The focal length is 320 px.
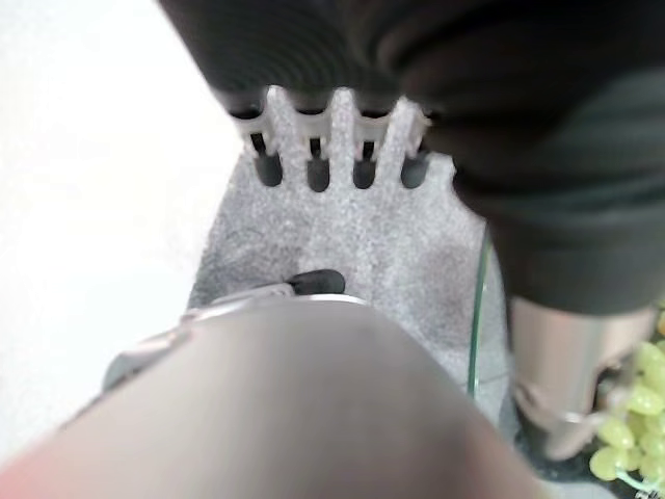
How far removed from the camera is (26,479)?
8.6 centimetres

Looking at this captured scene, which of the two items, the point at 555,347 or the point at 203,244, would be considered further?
the point at 203,244

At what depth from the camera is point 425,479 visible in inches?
3.57

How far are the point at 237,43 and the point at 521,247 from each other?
94mm

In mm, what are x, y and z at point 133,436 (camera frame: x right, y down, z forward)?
(-63, 50, 98)

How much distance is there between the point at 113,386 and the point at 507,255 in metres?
0.164

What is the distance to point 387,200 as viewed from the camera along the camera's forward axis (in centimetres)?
67.7

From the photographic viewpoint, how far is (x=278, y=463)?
90 mm

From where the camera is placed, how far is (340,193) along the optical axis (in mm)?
669

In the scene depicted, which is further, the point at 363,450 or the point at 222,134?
the point at 222,134

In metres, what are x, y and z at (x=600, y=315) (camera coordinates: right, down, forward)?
(0.071, 0.013, 0.090)

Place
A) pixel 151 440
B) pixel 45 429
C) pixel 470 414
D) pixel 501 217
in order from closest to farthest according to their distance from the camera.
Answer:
pixel 501 217, pixel 151 440, pixel 470 414, pixel 45 429

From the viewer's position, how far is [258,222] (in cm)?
65.6

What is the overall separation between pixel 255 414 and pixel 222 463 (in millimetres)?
20

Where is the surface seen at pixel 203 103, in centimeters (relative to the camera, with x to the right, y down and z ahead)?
(-27.8, -33.2, 65.5)

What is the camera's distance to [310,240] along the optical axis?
663 millimetres

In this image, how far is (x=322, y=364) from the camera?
5.70 inches

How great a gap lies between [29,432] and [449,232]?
0.924 meters

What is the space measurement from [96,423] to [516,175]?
13.7 centimetres

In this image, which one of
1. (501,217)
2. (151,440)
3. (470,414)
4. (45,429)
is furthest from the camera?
(45,429)

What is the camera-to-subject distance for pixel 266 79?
0.355 ft

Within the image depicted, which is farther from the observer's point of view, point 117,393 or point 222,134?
point 222,134

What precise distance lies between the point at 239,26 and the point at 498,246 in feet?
0.288
